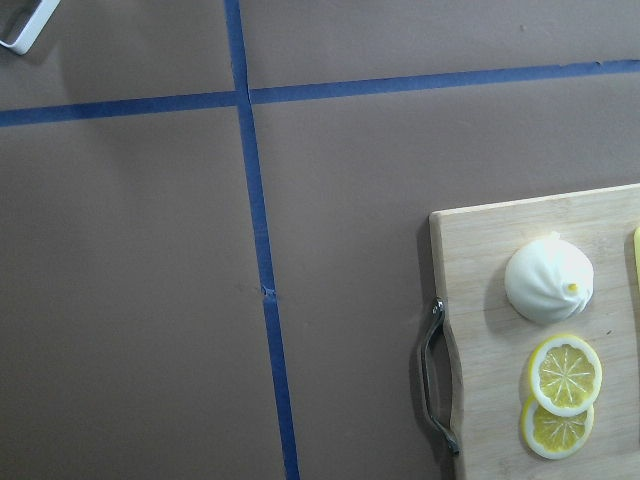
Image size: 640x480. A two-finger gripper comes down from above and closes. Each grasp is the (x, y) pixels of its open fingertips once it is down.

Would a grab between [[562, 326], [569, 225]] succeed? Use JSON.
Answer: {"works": true}

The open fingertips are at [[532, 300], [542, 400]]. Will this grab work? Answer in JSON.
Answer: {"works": false, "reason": "finger_hits_object"}

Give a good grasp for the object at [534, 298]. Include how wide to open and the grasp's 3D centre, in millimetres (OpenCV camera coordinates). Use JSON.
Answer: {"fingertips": [[528, 335], [555, 225]], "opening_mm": 80, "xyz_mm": [155, 26, 326]}

